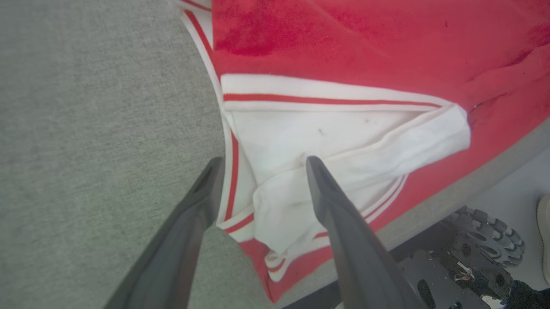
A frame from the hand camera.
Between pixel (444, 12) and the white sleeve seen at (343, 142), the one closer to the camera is the white sleeve seen at (343, 142).
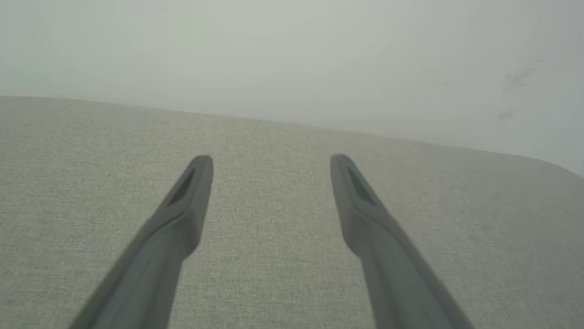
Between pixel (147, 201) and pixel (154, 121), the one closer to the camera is pixel (147, 201).
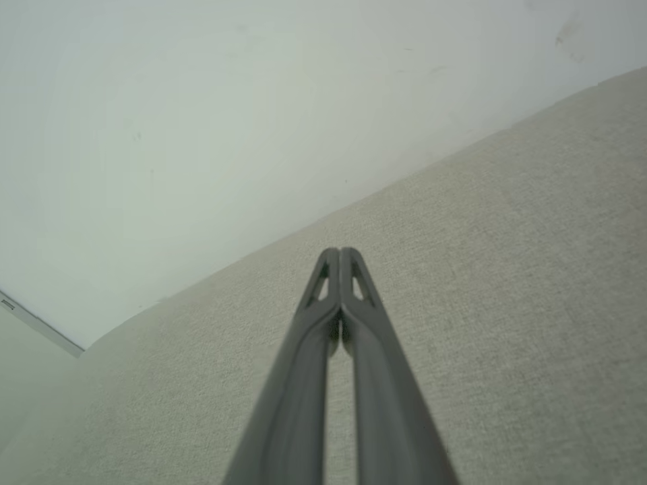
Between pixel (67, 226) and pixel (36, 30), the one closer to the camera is pixel (36, 30).
